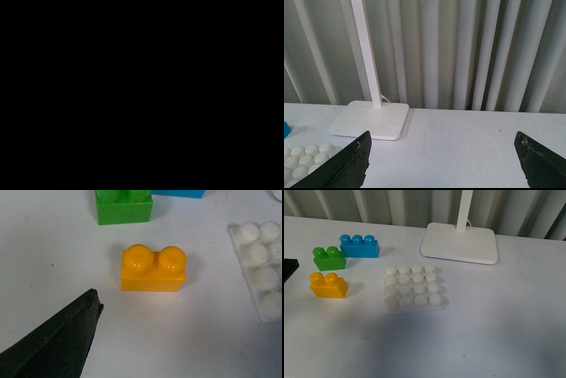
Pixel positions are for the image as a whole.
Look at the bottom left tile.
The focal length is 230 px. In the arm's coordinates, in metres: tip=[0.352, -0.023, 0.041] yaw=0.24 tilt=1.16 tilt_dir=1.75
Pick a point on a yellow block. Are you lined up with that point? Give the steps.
Yellow block: pixel (153, 268)
Going straight down, the gripper lands at: (151, 367)
Gap right in the image ≈ -0.009 m
Gap up in the image ≈ 0.078 m
Image right, in the arm's axes = (cos(yaw), sin(yaw)) = (cos(0.24), sin(0.24)) = (0.971, 0.238)
Image up, in the arm's axes = (-sin(yaw), cos(yaw)) = (-0.238, 0.971)
Move = gap right × image right + gap up × image up = -0.009 × (0.971, 0.238) + 0.078 × (-0.238, 0.971) = (-0.027, 0.074) m
Target = tip + move = (0.352, -0.023) + (-0.027, 0.074) = (0.325, 0.051) m
Distance to move = √((-0.027)² + 0.074²) = 0.079 m
Lined up (within 0.02 m)? 0.079 ≥ 0.02, so no
